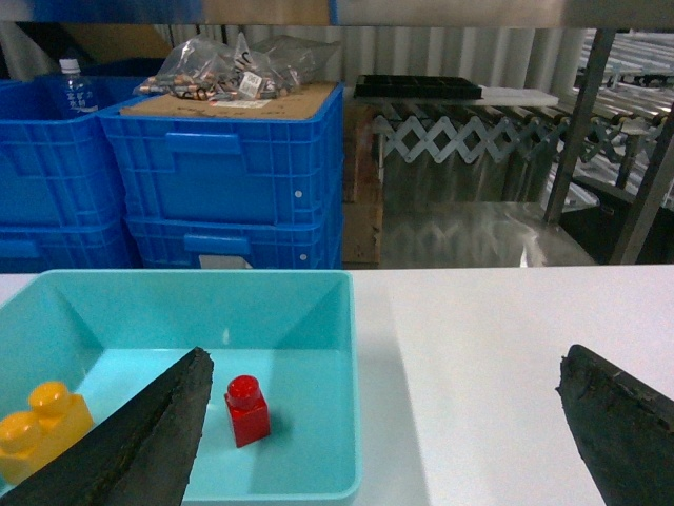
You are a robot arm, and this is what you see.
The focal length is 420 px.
(1) Do you know how wide the red block is?
A: 14 mm B: 66 mm C: 31 mm D: 7 mm
Solution: C
(2) Is the red block or the folding metal lattice the nearer one?
A: the red block B: the folding metal lattice
Solution: A
